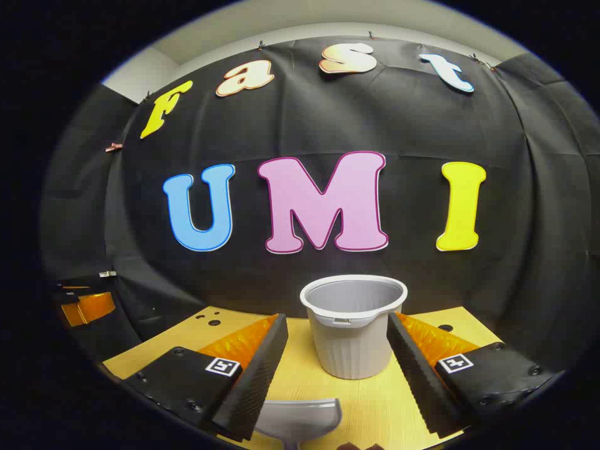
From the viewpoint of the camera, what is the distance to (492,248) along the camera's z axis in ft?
1.465

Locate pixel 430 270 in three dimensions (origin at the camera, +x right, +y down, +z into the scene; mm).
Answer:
(403, 165, 514)

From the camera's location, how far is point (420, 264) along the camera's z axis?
1.707 feet

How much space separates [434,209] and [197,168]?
826mm

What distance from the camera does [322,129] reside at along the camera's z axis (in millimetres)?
543

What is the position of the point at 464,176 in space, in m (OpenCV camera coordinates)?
(0.496, -0.179, 0.446)

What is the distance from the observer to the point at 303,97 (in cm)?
54.4

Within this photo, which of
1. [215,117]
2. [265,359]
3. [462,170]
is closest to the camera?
[265,359]

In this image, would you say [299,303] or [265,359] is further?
[299,303]

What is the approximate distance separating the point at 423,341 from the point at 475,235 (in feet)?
2.037

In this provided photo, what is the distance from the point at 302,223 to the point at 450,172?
49.1 cm

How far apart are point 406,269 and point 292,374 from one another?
47.8 centimetres

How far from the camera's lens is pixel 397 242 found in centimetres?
53.1

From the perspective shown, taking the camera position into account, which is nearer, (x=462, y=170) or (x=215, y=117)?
(x=462, y=170)

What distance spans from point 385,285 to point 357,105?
23.66 inches

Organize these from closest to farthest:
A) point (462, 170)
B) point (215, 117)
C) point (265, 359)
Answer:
point (265, 359) < point (462, 170) < point (215, 117)

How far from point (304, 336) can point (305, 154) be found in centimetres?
64.2

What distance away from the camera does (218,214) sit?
644mm

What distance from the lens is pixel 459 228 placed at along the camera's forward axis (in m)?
0.471

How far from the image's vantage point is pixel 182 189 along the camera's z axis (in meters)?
0.667

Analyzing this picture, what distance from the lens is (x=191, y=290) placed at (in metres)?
0.732

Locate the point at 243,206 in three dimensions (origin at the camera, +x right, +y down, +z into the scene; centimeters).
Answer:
(-18.5, -6.7, 63.0)
